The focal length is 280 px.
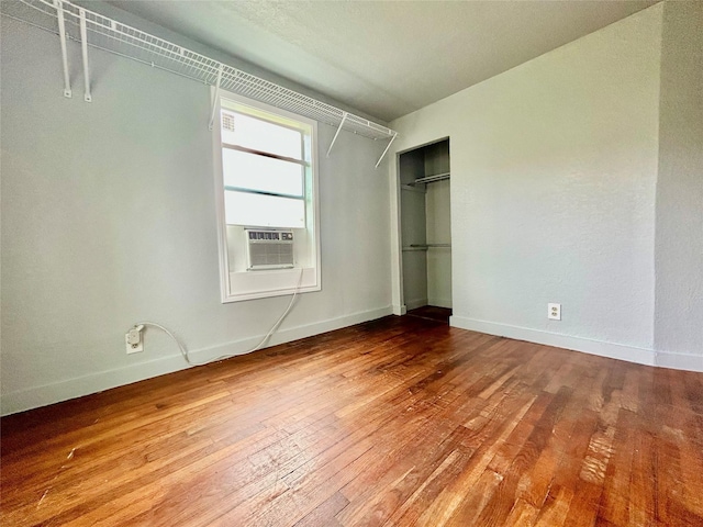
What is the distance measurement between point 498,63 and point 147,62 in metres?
2.57

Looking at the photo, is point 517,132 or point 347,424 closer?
point 347,424

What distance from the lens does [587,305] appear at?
2.09 meters

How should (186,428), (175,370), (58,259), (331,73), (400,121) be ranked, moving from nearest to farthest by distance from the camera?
1. (186,428)
2. (58,259)
3. (175,370)
4. (331,73)
5. (400,121)

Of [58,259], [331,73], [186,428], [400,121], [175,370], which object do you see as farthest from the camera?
[400,121]

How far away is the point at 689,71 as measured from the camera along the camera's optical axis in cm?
169

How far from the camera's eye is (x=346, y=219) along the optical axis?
2.96 meters

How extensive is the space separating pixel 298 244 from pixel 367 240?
886mm

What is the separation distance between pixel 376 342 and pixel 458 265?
1161 mm

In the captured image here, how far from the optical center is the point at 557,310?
7.30 feet

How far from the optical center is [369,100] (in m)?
2.84

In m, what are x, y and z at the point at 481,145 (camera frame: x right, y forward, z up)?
(1.20, 2.59, 1.09)

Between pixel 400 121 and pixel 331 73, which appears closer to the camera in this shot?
pixel 331 73

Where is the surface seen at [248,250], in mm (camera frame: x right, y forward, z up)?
(-823, 2246, 101)

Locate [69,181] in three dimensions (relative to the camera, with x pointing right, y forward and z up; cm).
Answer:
(-158, 157, 46)

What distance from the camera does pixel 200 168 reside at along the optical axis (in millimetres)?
2023

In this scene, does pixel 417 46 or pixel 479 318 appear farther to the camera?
pixel 479 318

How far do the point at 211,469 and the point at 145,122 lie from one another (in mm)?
2001

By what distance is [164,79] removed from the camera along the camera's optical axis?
1.86m

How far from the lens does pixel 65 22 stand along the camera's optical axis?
5.02 feet

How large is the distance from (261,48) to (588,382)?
10.1 feet

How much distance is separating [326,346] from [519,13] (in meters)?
2.68

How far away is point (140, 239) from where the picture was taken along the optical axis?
1.79 meters
